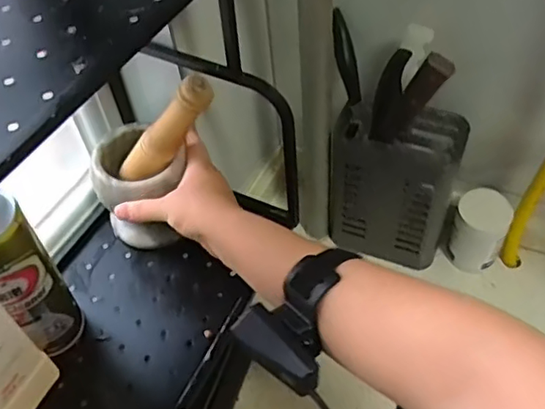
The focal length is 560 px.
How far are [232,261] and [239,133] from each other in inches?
11.87

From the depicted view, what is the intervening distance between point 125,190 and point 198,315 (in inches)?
5.81

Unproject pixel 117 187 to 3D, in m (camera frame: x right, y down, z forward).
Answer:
(-0.153, -0.017, 0.567)

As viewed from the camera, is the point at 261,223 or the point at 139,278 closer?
the point at 261,223

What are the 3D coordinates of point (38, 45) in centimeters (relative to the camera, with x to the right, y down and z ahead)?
(-15.5, -10.6, 38.4)

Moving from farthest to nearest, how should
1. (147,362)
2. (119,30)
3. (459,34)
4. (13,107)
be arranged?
(459,34), (147,362), (119,30), (13,107)

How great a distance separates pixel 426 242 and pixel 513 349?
0.43 meters

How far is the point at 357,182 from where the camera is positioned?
691mm

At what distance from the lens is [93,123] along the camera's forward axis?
633mm

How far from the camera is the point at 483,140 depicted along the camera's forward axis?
67.8 cm

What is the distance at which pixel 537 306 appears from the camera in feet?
2.40

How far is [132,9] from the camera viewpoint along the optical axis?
0.41 meters

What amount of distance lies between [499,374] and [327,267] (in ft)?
0.47

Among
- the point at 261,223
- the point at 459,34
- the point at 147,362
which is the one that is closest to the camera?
the point at 261,223

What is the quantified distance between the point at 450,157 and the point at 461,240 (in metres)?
0.17

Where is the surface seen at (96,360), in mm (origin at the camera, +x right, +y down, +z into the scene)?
(-173, 153, 567)

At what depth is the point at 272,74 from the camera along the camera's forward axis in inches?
29.57

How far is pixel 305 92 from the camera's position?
0.62 metres

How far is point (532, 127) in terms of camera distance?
61.2 centimetres

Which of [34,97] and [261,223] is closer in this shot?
[34,97]

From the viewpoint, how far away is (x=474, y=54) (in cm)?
62.5

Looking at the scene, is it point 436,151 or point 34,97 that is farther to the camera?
point 436,151

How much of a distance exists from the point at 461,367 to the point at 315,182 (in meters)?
0.42
